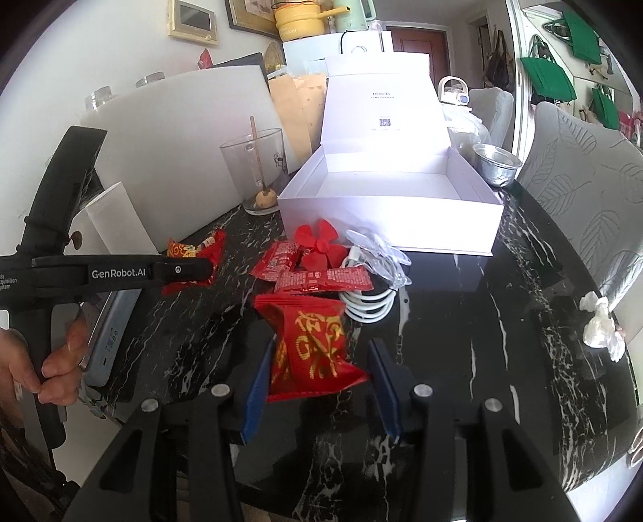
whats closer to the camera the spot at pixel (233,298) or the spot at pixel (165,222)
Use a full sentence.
The nearer to the camera, of the spot at pixel (233,298) and the spot at pixel (165,222), is the spot at pixel (233,298).

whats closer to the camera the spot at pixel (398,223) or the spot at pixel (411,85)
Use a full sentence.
The nearer to the camera, of the spot at pixel (398,223) and the spot at pixel (411,85), is the spot at pixel (398,223).

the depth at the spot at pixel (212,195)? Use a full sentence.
From the viewpoint of this photo, the spot at pixel (212,195) is 33.4 cm away.

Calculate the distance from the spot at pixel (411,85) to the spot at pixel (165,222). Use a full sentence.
The estimated distance from the spot at pixel (165,222) to the spot at pixel (411,85) is 51.2 cm.

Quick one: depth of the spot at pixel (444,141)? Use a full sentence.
From the lens, the spot at pixel (444,141) is about 32.4 cm away.

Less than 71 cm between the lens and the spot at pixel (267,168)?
yes

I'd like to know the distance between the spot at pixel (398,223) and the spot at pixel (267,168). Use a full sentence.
The Euclidean distance from the spot at pixel (398,223) to the spot at pixel (267,168) measures 17.8 cm.

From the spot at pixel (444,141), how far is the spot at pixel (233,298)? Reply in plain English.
Straight-line distance, the spot at pixel (444,141) to the spot at pixel (233,298): 39.0 cm.

